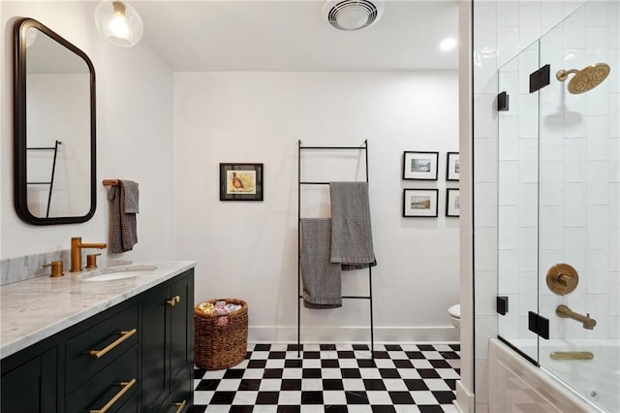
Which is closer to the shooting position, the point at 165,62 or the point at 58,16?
the point at 58,16

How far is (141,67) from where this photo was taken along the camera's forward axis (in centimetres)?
228

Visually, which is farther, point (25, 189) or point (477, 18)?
point (477, 18)

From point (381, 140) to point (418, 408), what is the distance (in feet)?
6.82

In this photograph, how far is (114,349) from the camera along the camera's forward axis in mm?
1091

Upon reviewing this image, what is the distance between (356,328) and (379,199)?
3.94 feet

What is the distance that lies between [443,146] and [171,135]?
249 cm

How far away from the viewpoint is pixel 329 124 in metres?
2.80

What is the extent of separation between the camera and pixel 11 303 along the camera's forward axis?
3.23 feet

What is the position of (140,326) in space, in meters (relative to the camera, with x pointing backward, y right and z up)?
(-1.27, -0.71, -0.50)

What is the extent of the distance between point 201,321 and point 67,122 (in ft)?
5.16

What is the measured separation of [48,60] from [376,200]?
2392mm

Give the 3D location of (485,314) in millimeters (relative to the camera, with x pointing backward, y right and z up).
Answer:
(-1731, 1005, -617)

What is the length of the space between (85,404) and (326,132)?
243cm

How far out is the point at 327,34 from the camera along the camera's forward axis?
7.18 feet

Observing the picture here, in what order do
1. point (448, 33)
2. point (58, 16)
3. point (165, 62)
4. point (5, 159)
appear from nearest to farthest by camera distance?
1. point (5, 159)
2. point (58, 16)
3. point (448, 33)
4. point (165, 62)

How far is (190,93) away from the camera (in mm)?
2805

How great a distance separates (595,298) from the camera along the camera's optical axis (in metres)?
1.45

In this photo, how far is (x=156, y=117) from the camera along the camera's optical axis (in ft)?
8.17

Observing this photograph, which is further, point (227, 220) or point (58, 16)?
point (227, 220)

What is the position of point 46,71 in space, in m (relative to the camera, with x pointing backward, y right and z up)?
(-1.45, -1.26, 0.65)

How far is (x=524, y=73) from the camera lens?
1615mm

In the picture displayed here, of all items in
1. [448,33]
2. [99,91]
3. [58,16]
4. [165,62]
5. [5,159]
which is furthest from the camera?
[165,62]
